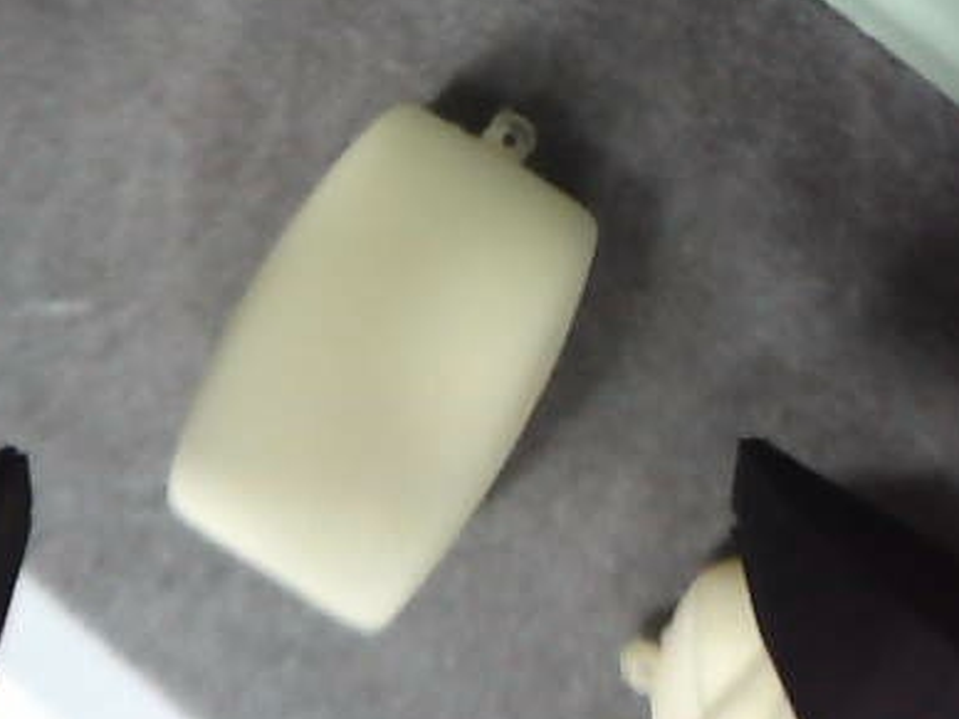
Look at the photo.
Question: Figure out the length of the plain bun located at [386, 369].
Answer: ~0.07 m.

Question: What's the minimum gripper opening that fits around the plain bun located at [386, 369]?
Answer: ~0.04 m.

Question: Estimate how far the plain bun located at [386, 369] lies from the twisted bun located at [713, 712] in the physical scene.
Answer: ~0.06 m.

